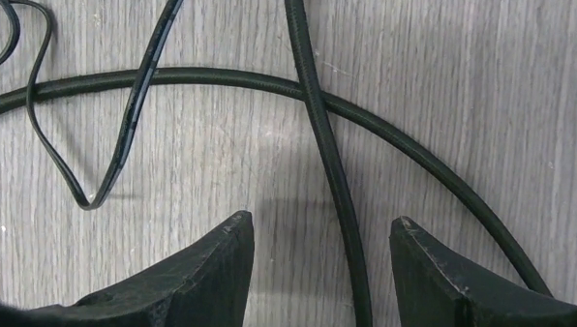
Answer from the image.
From this vantage point, how far off is the spot at 15,178 (centimeters)? Roughly is fine. Spell it out.
Seventeen centimetres
From this vantage point, how far off is the spot at 480,196 (centimeters)? Roughly is fine. Spell it out.
Fifteen centimetres
From this vantage point, how far off is the spot at 304,254 (centimeters)? Roughly is fine. Spell it out.
Sixteen centimetres
From this vantage point, how far off is the spot at 298,208 (centimeters)? Roughly is fine. Spell it out.
Sixteen centimetres
From this vantage point, how far off is the spot at 432,276 (centimeters)? Roughly is fine. Spell it out.
Nine centimetres
From this vantage point, how far off is the spot at 541,56 (centimeters)? Roughly is fine. Spell it out.
Fifteen centimetres
